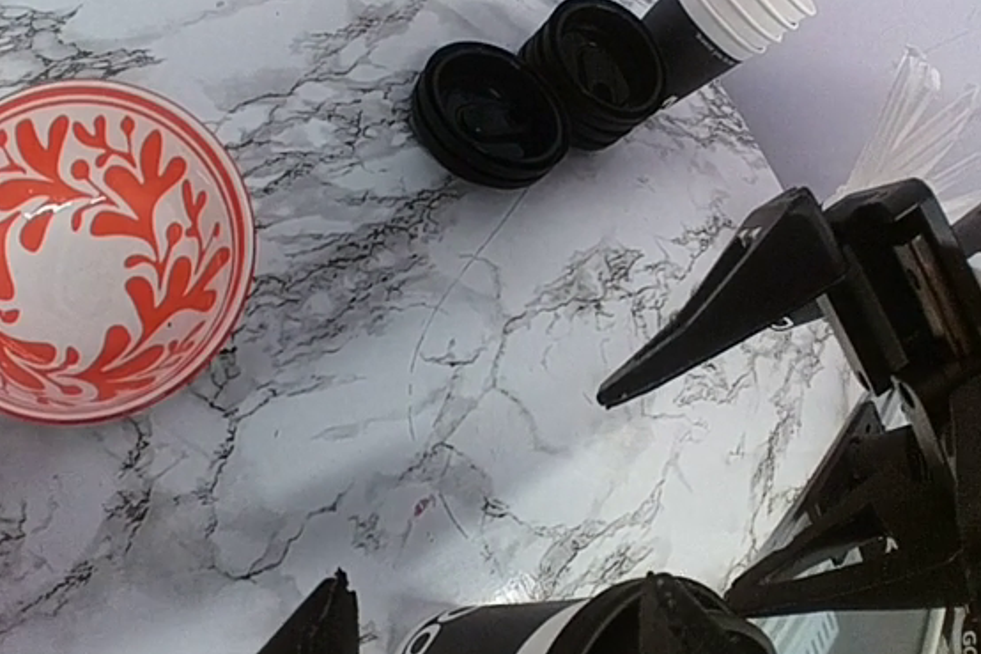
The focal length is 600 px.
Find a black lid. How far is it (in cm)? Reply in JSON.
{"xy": [487, 119], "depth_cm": 32.3}
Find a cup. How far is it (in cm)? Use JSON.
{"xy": [735, 0], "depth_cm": 35.1}
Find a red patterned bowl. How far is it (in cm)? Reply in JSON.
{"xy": [85, 217], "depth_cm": 18.5}
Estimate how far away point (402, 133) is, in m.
0.310
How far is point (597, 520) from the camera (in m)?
0.282
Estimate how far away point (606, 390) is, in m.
0.161
